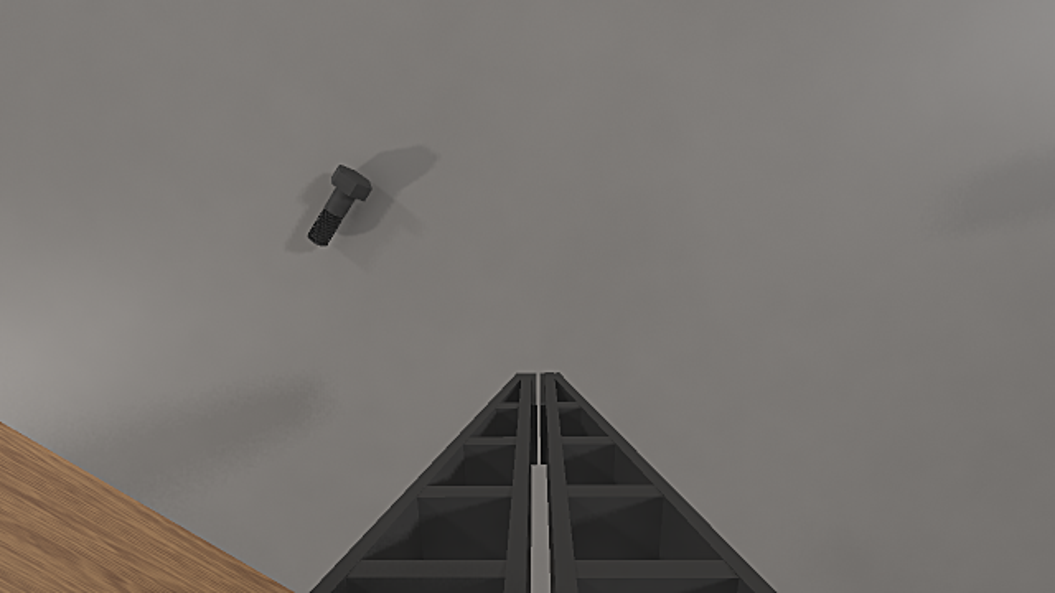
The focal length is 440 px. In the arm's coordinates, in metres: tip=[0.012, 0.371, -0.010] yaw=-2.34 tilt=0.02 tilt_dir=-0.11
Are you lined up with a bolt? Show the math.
Bolt: at (338, 203)
Where the gripper would land: (539, 324)
Error right in the picture ≈ -0.072 m
Error up in the picture ≈ 0.050 m
Picture right, in the arm's axes = (cos(yaw), sin(yaw)) = (cos(-2.34), sin(-2.34)) = (-0.696, -0.718)
Picture up, in the arm's axes = (-sin(yaw), cos(yaw)) = (0.718, -0.696)
Move = error right × picture right + error up × picture up = -0.072 × (-0.696, -0.718) + 0.050 × (0.718, -0.696) = (0.086, 0.017) m
New position = tip + move = (0.012, 0.371) + (0.086, 0.017) = (0.098, 0.388) m
Length of the move = √(0.086² + 0.017²) = 0.088 m
Lined up (within 0.02 m)? 0.088 ≥ 0.02, so no
